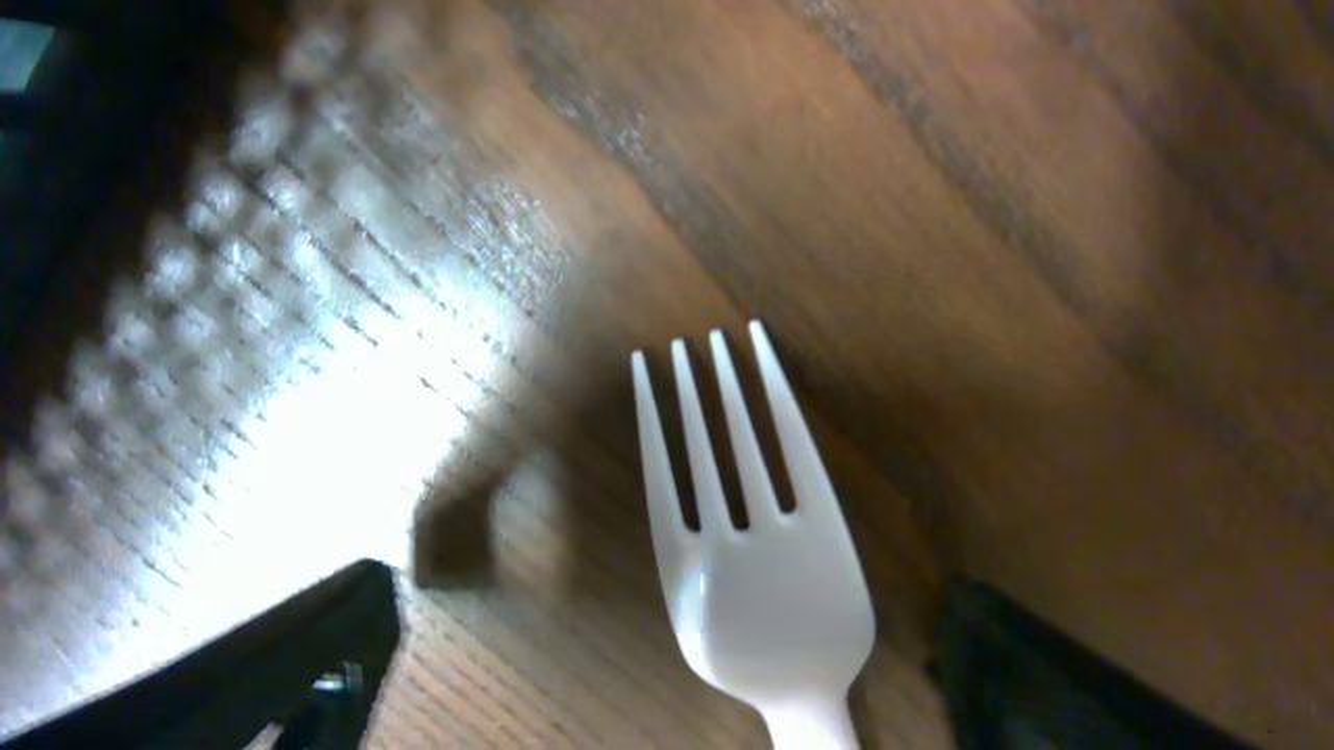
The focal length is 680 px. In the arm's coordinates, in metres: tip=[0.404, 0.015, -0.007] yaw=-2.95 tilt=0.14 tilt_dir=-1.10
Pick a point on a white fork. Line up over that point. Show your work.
White fork: at (745, 553)
Spot straight below the gripper: (660, 603)
Gap right in the picture ≈ 0.011 m
Gap up in the picture ≈ 0.009 m
Picture right, in the arm's axes = (cos(yaw), sin(yaw)) = (cos(-2.95), sin(-2.95)) = (-0.982, -0.190)
Picture up, in the arm's axes = (-sin(yaw), cos(yaw)) = (0.190, -0.982)
Move = gap right × picture right + gap up × picture up = 0.011 × (-0.982, -0.190) + 0.009 × (0.190, -0.982) = (-0.009, -0.011) m
Target = tip + move = (0.404, 0.015) + (-0.009, -0.011) = (0.395, 0.004) m
Length of the move = √((-0.009)² + (-0.011)²) = 0.014 m
Lined up before the move (within 0.02 m)? 0.014 < 0.02, so yes
